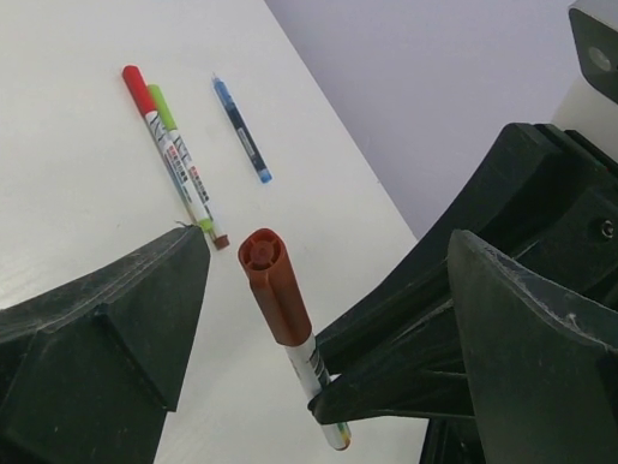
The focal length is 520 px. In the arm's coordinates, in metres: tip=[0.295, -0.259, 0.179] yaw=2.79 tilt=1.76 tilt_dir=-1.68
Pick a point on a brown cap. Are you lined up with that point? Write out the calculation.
Brown cap: pixel (265, 262)
Spot straight below the gripper: (0, 441)
Offset right in the image: about -0.015 m, after correcting for the viewing angle (in raw pixels, the point is right of the landing spot)
Offset up in the image: about -0.018 m, after correcting for the viewing angle (in raw pixels, the point is above the landing spot)
Image right, in the arm's axes = (cos(yaw), sin(yaw)) = (cos(2.79), sin(2.79)) = (-0.939, 0.344)
Image up, in the arm's axes = (-sin(yaw), cos(yaw)) = (-0.344, -0.939)
Move = offset right * image right + offset up * image up = -0.015 * (-0.939, 0.344) + (-0.018) * (-0.344, -0.939) = (0.020, 0.012) m
Goal = tip + move = (0.295, -0.259) + (0.020, 0.012) = (0.315, -0.247) m
Length of the move = sqrt(0.020^2 + 0.012^2) = 0.023 m
Lined up (within 0.02 m)? 0.023 >= 0.02, so no
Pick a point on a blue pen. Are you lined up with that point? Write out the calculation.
Blue pen: pixel (216, 82)
Spot straight below the gripper: (0, 441)
Offset right in the image: about 0.004 m
Offset up in the image: about 0.364 m
Image right, in the arm's axes = (cos(yaw), sin(yaw)) = (cos(2.79), sin(2.79)) = (-0.939, 0.344)
Image up, in the arm's axes = (-sin(yaw), cos(yaw)) = (-0.344, -0.939)
Move = offset right * image right + offset up * image up = 0.004 * (-0.939, 0.344) + 0.364 * (-0.344, -0.939) = (-0.129, -0.340) m
Goal = tip + move = (0.295, -0.259) + (-0.129, -0.340) = (0.166, -0.599) m
Length of the move = sqrt((-0.129)^2 + (-0.340)^2) = 0.364 m
Lined up (within 0.02 m)? 0.364 >= 0.02, so no
